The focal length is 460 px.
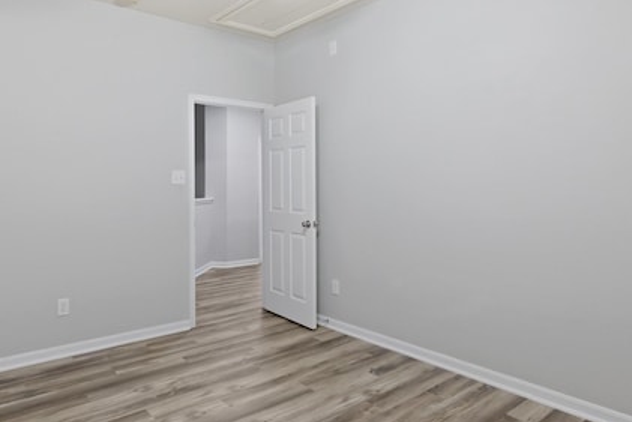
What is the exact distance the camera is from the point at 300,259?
13.9ft

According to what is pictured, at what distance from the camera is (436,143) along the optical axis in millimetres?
3291

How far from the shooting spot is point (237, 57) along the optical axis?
4.35m

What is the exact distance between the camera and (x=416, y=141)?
3.42 m

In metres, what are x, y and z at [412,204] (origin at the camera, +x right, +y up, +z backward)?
(0.72, 0.05, -3.49)

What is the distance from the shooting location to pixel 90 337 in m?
3.61

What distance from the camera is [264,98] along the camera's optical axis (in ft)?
15.1

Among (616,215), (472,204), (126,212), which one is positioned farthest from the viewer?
(126,212)

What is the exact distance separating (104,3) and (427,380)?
3.69 meters

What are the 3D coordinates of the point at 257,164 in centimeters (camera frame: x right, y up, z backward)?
(-94, 75, -722)

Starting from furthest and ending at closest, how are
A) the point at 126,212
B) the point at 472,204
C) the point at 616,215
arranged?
the point at 126,212 → the point at 472,204 → the point at 616,215

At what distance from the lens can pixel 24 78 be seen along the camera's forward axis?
318cm

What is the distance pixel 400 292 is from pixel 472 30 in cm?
196

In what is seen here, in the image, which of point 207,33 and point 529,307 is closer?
point 529,307

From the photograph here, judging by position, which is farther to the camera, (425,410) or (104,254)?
(104,254)

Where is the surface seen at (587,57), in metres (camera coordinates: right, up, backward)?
(1.49, 0.85, -2.52)

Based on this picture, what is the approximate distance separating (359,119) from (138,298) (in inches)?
93.5

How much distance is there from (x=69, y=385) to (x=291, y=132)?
8.60ft

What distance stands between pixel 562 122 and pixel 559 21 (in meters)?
0.58

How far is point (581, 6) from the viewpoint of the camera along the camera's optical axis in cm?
252

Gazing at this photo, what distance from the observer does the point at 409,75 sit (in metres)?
3.43

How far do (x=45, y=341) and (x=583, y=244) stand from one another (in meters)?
3.64

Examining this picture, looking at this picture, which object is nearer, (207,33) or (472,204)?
(472,204)
